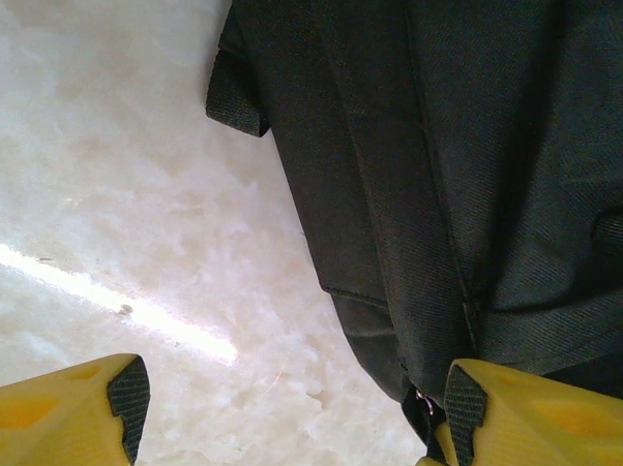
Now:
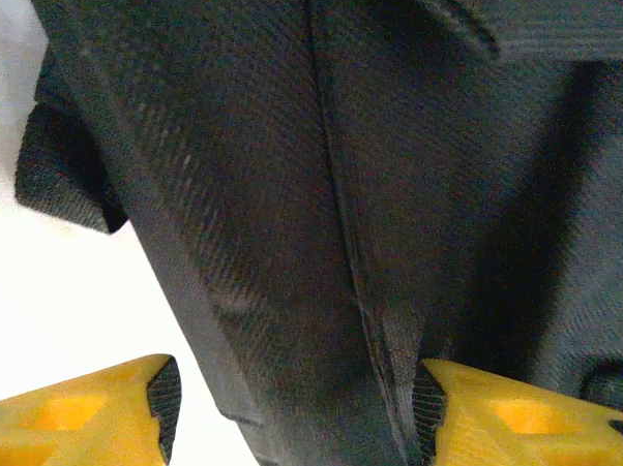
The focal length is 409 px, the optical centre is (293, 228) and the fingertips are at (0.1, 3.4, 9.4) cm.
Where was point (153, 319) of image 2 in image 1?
[278, 210]
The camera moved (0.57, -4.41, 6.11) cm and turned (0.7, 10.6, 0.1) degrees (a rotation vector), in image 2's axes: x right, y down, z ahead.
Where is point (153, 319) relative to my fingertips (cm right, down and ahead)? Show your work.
In image 1: (278, 210)
Lens distortion: small
Corrected for the turn = (278, 210) rotated by (-0.7, -10.6, -0.1) degrees = (201, 215)
Parallax in y = 215 - 319 = -104 px
Pixels from centre = 215 - 228 = -13 px
Depth = (focal length * move down - pixels from centre * move ahead) / parallax = (409 * (-4.41) - (-13) * 6.11) / (-104) = (-1803.69 - (-79.43)) / (-104) = -1724.26 / (-104) = 16.6 cm
Right of the camera = (x - centre x) * depth / focal length = (153 - 293) * 16.6 / 409 = -5.7 cm
Down from the camera = (y - centre y) * depth / focal length = (319 - 228) * 16.6 / 409 = 3.7 cm
From the fingertips = (right, down, depth) - fingertips = (-5.7, 3.7, 16.6) - (0.1, 3.4, 9.4) = (-5.8, 0.3, 7.2) cm
Between the fingers? no
